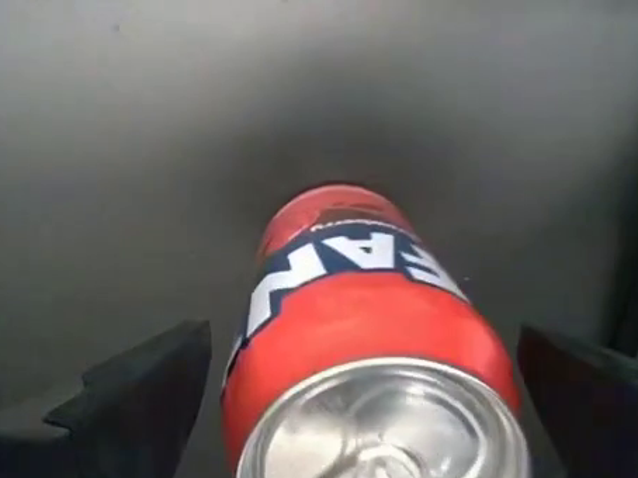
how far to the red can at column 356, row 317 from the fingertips 2 cm.
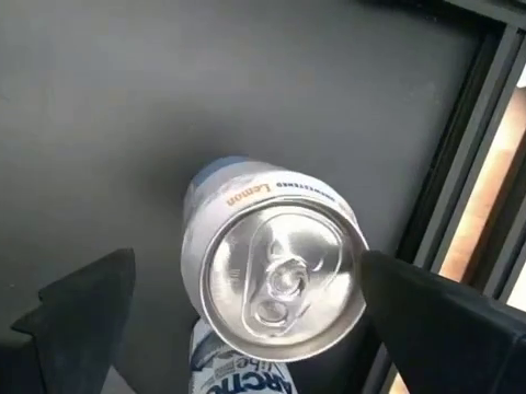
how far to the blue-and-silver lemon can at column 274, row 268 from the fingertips 1 cm.
